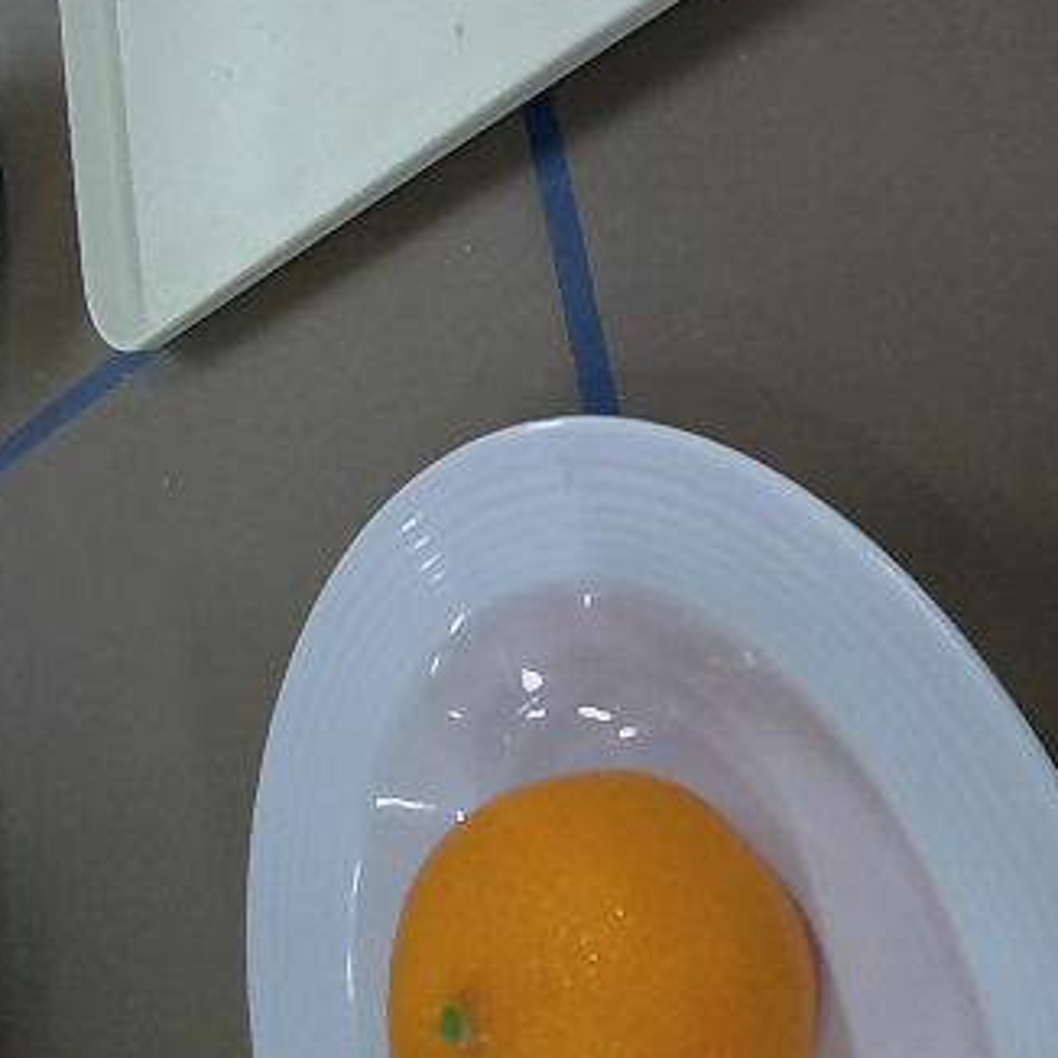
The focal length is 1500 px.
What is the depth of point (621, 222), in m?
0.31
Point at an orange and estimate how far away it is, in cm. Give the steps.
Position in the image: (602, 939)
Edges: (397, 933), (806, 933)
Size in pixels = 806 - 397 = 409 px
Real size ~ 6.9 cm
Depth = focal length * real size / size in pixels = 1500 * 6.9 / 409 = 25.3 cm
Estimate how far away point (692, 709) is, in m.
0.27
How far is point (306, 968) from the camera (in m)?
0.33
